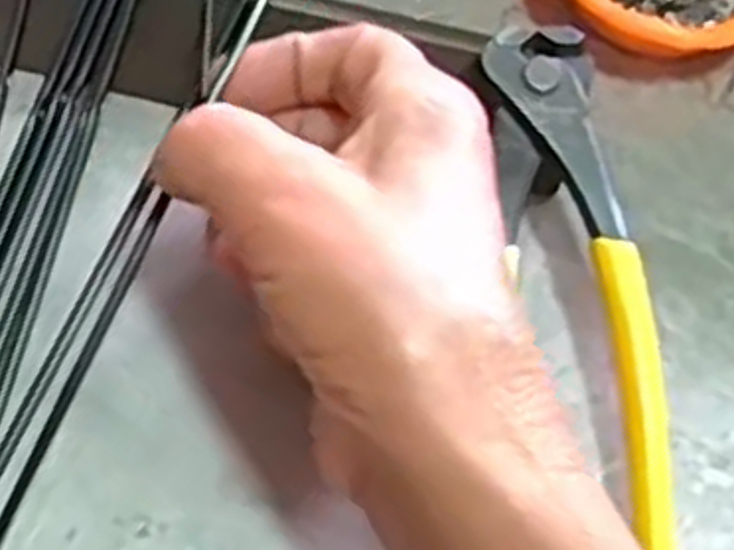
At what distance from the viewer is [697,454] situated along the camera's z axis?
1.151 ft

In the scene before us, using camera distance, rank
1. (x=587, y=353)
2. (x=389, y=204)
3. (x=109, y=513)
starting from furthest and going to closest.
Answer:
(x=587, y=353) → (x=109, y=513) → (x=389, y=204)

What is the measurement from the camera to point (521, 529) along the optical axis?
244 millimetres

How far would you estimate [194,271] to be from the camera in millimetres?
352

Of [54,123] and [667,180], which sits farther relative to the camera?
[667,180]

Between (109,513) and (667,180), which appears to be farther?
(667,180)

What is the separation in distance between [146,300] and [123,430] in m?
0.04

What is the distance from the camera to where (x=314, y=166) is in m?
0.26

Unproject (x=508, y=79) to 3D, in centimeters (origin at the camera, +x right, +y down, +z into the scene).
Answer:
(3.9, -5.4, 34.8)

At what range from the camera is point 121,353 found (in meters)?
0.34

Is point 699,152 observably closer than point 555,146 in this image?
No

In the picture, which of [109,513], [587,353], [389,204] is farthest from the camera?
[587,353]

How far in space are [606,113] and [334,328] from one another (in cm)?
17.0

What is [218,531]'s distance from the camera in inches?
12.68

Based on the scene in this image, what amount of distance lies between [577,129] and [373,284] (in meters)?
0.12

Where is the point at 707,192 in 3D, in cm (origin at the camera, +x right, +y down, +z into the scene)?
(10.1, -2.5, 38.5)

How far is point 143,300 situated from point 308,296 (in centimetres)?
10.8

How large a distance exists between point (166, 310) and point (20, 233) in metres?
0.05

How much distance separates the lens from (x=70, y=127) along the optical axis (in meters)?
0.34

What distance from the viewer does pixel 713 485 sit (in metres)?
0.35

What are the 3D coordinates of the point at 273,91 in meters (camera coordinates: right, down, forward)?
(-0.025, -0.049, 0.331)

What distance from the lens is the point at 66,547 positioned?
1.039 ft
